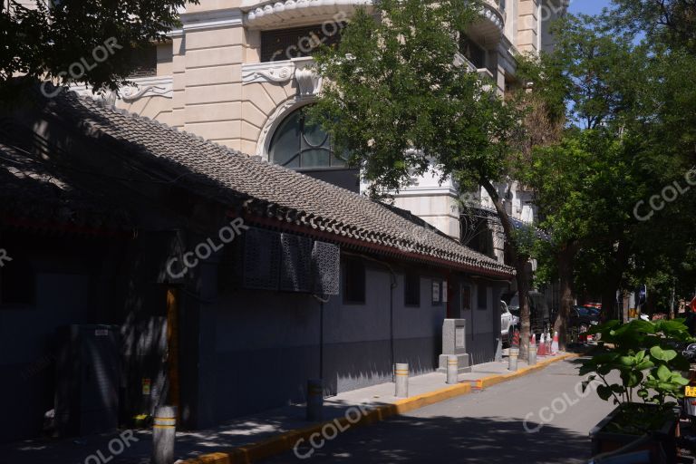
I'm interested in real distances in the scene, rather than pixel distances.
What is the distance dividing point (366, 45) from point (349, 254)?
9538 millimetres

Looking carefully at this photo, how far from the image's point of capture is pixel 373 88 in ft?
82.6

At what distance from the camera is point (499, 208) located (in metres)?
27.0

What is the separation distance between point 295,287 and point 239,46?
66.8 ft

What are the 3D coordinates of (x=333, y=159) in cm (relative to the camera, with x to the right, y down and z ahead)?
(-51, -262, 3145)

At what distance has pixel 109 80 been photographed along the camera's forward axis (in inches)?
477

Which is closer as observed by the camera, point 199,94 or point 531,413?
point 531,413

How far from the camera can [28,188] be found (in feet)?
36.1

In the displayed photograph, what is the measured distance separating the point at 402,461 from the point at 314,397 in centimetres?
289

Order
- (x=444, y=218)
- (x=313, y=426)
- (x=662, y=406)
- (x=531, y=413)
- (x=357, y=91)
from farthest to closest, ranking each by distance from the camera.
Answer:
(x=444, y=218), (x=357, y=91), (x=531, y=413), (x=313, y=426), (x=662, y=406)

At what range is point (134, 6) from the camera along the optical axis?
11805mm

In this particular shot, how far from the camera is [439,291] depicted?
23.3 metres

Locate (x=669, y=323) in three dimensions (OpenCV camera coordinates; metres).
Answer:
(3.05, 0.87, 8.21)

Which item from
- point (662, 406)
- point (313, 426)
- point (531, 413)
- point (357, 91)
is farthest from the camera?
point (357, 91)

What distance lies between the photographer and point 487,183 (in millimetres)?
25641

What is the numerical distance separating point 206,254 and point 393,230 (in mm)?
8170

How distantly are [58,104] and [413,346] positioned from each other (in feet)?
36.0

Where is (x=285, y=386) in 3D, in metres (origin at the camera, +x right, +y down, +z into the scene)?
(-1.10, 2.69, 15.09)

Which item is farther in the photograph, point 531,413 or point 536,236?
point 536,236

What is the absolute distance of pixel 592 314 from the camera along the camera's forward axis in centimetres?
5453

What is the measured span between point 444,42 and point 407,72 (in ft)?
4.48

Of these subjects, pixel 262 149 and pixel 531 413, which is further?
pixel 262 149

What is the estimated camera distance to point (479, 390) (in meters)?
19.8
